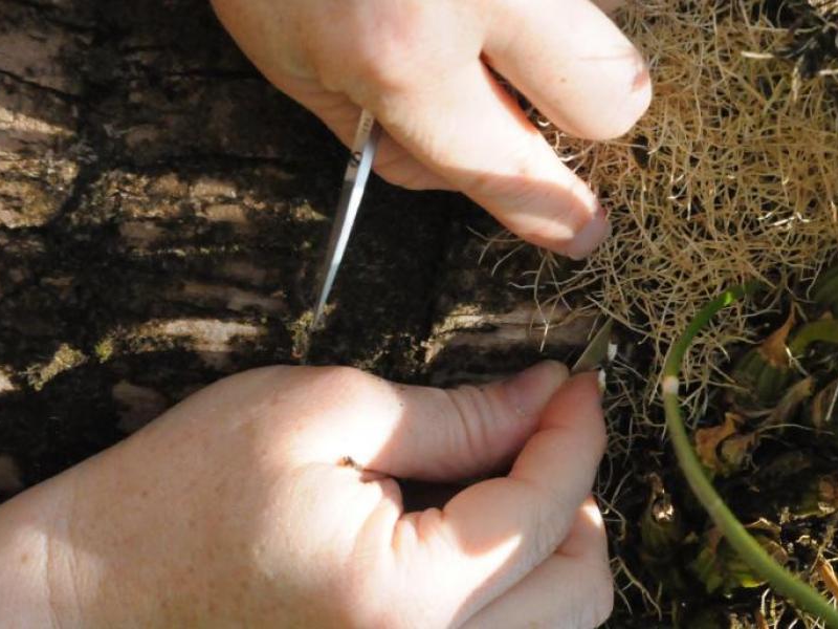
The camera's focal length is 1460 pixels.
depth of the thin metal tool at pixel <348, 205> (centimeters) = 47
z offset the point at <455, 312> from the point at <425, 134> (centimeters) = 7
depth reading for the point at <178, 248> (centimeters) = 50
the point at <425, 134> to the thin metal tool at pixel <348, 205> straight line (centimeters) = 4
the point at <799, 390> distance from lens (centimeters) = 51
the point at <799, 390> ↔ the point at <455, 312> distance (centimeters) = 12
